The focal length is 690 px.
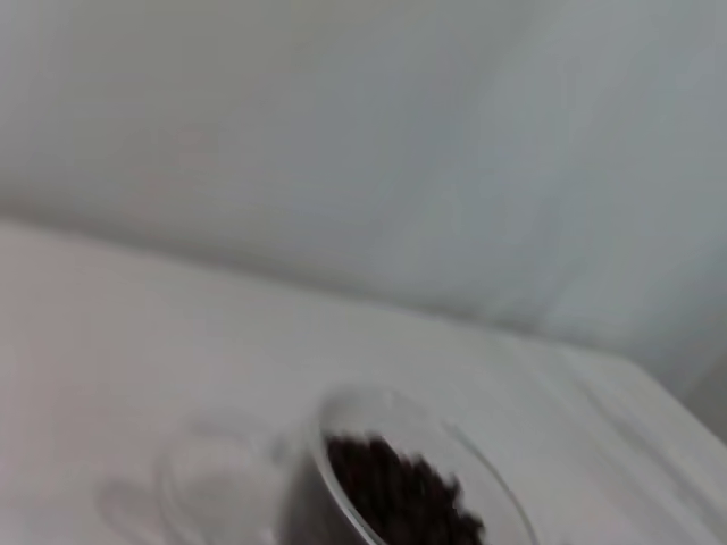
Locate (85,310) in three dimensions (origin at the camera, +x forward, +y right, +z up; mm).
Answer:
(333, -129, -17)

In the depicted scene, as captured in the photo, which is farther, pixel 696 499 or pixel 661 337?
pixel 661 337

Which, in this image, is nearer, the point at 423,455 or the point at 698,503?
the point at 423,455

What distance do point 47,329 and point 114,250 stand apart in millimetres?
95

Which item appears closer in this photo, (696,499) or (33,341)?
(33,341)

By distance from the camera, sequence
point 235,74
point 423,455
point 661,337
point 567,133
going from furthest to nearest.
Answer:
point 661,337, point 567,133, point 235,74, point 423,455

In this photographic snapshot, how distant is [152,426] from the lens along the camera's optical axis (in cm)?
29.4

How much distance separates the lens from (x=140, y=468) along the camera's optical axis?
271 millimetres

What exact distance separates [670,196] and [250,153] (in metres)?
0.456

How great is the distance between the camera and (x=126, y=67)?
13.50 inches

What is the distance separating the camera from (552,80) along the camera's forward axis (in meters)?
0.498

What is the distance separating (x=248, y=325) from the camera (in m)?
0.408

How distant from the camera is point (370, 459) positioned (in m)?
0.253

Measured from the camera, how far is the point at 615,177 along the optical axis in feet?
2.015

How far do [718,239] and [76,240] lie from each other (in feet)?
2.267

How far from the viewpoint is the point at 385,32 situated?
40.3 centimetres

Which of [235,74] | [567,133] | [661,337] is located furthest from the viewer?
[661,337]

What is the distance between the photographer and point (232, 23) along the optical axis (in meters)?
0.355

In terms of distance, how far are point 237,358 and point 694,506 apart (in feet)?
1.439

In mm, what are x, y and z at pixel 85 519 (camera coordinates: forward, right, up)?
(239, -92, -84)

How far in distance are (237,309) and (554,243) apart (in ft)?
1.104

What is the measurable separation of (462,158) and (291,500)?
1.099 ft

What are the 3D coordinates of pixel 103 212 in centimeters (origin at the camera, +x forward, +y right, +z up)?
(38.7, -14.0, 3.5)
